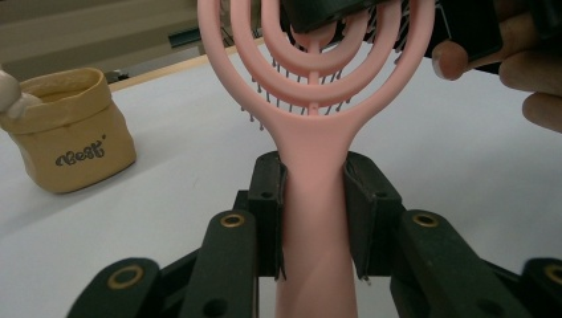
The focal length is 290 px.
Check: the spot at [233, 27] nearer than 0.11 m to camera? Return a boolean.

true

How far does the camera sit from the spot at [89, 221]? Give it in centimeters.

roughly 21.4 cm

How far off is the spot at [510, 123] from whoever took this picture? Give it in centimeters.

roughly 26.3 cm

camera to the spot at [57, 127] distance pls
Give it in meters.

roughly 0.207 m

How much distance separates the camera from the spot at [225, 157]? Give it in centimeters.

roughly 26.2 cm

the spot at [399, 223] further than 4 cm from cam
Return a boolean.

true

